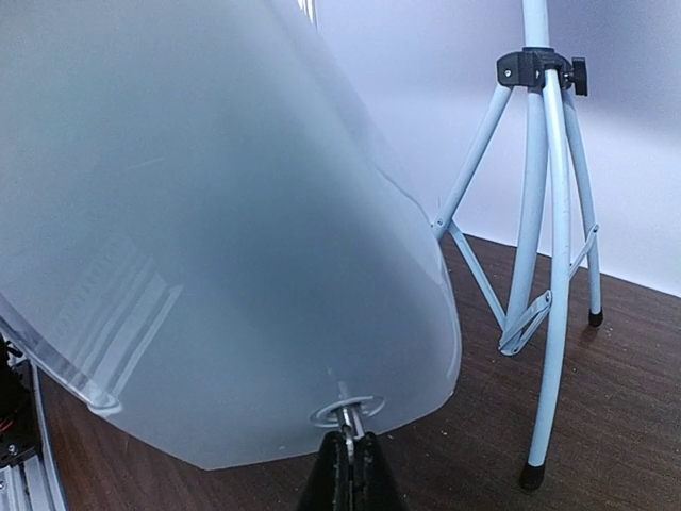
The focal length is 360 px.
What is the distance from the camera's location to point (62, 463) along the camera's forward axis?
249 mm

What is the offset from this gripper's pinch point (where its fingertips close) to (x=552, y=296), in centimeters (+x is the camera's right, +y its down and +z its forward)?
(13.5, -2.6, 11.9)

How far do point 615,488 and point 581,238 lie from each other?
1.349 ft

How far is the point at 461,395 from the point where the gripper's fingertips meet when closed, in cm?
27.1

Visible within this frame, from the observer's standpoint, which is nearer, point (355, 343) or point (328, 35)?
point (355, 343)

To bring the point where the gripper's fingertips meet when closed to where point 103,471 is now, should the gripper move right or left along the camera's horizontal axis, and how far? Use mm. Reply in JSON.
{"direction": "left", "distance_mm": 236}

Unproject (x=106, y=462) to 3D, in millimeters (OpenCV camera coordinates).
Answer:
(-235, 206, 260)

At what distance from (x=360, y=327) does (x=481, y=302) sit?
0.423 metres

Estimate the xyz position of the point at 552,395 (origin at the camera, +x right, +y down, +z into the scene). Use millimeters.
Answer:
(145, 100, 212)

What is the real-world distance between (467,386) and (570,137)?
0.832ft

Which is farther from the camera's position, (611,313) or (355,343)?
(611,313)

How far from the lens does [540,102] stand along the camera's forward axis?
224 mm

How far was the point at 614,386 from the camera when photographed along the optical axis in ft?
0.949

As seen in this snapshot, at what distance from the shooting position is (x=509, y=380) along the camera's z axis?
330mm

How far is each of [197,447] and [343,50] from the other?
0.788 m

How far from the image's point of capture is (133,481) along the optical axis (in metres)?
0.246

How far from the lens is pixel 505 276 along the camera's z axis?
0.502 metres

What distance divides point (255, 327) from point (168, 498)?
293 millimetres

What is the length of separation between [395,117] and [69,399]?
0.722m

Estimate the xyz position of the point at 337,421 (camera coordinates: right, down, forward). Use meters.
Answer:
(-0.002, 0.044, 0.087)

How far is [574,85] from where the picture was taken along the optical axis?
210mm

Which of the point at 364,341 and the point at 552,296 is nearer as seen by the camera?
the point at 364,341

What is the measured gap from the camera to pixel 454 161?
63.1 centimetres

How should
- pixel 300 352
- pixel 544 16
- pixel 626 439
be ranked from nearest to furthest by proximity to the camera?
pixel 300 352
pixel 544 16
pixel 626 439

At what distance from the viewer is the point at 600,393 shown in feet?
0.943

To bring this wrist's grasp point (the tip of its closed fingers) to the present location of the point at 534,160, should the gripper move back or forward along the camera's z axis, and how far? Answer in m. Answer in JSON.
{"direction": "forward", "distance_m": 0.157}

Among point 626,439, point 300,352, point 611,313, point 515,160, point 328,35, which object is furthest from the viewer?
point 328,35
